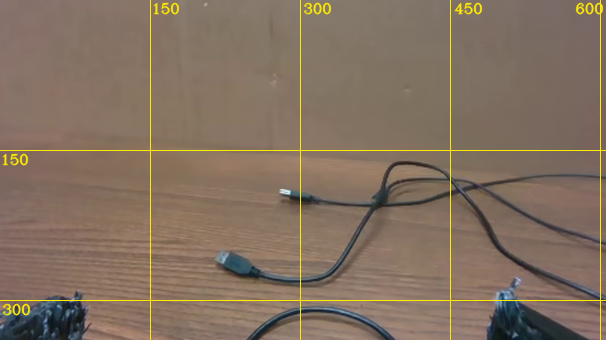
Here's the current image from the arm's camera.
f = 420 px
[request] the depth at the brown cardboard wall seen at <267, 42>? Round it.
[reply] 60 cm.
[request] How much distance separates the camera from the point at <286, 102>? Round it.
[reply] 62 cm.
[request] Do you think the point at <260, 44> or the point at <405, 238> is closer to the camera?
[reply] The point at <405, 238>.
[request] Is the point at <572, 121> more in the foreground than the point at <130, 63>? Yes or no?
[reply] Yes.
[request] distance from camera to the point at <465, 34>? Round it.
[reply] 54 cm.
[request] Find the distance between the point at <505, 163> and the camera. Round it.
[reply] 60 cm.
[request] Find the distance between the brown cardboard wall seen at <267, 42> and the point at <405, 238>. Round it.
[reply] 34 cm.
